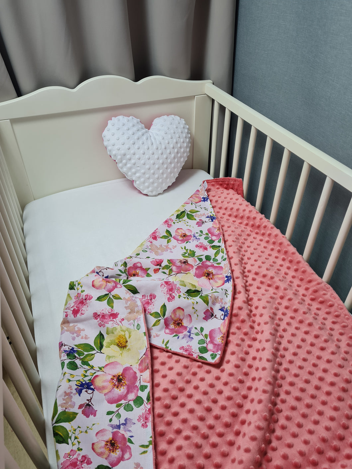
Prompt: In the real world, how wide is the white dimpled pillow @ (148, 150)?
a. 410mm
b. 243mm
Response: b

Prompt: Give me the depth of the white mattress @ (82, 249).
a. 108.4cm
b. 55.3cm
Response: a

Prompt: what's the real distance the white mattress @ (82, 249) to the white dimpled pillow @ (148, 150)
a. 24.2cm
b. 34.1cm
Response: b

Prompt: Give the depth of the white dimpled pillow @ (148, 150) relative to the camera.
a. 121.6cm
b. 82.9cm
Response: a

